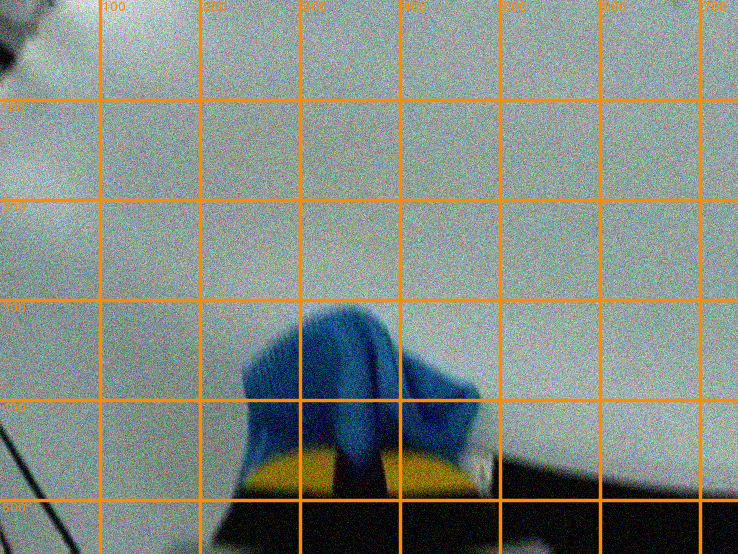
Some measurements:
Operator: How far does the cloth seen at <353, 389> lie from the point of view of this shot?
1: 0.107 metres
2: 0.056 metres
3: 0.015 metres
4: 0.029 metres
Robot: 1
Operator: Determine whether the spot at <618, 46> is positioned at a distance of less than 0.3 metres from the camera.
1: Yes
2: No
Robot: 1
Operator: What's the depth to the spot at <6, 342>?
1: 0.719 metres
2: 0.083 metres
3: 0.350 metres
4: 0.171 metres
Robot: 4
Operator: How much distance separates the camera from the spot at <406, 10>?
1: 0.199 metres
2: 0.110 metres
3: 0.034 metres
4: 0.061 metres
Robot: 1
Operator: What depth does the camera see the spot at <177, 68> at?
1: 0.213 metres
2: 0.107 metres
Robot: 1
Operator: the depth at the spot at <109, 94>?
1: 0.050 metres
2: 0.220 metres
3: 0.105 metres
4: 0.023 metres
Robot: 2
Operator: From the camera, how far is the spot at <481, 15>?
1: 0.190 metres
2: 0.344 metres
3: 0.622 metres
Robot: 1
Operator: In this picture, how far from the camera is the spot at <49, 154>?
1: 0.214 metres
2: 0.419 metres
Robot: 1
